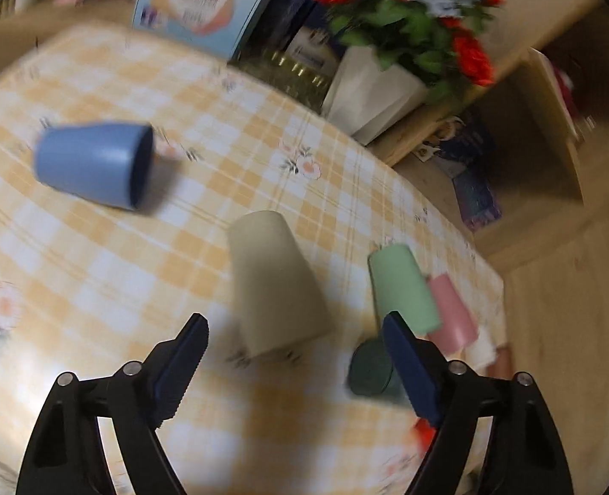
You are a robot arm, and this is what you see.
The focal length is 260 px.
Distance of point (419, 379) from the lens in m? A rough figure will do.
From the lens, point (419, 379) is about 0.07 m away.
Please estimate how far point (377, 202) lies from point (181, 239). I need it in m. A rough figure will do.
The distance of point (377, 202) from point (181, 239) is about 0.29 m.
Find the distance between point (89, 227) and the camera. I need it in m. A rough figure will do.
In camera coordinates, point (89, 227) has a depth of 0.17 m.
Find the distance between point (181, 239) and the camera. I need it in m. A rough figure will do.
From the lens, point (181, 239) is about 0.21 m away.
How far into the scene is point (239, 229), counting from the camera in m? A rough figure will do.
The z-distance from the camera to point (239, 229) is 0.21 m.
distance from point (419, 379) to point (89, 227) in m? A rough figure will do.
The vector from point (419, 379) to point (89, 227) has a length of 0.25 m.
From where this photo was taken, how far away is point (377, 202) in m? A rough figure will do.
The depth at point (377, 202) is 0.39 m.
In this image, which is closer: point (340, 78) or point (174, 245)?
For point (340, 78) versus point (174, 245), closer to the camera is point (174, 245).
